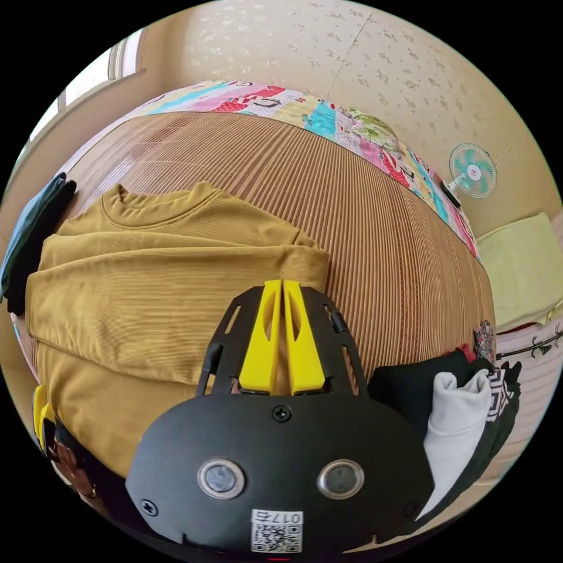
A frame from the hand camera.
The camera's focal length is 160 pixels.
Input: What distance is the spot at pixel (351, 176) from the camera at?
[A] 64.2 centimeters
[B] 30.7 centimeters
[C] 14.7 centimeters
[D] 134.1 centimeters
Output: B
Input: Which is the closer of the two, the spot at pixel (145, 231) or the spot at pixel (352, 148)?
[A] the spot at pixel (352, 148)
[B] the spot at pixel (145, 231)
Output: B
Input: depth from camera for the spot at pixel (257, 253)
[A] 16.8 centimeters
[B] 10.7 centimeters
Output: A
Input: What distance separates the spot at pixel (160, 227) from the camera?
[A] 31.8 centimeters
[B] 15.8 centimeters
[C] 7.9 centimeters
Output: B
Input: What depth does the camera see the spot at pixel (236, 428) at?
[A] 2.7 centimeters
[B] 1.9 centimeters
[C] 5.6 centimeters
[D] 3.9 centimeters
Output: D
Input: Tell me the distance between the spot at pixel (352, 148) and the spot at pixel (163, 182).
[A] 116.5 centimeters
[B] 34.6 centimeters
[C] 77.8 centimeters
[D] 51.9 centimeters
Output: D
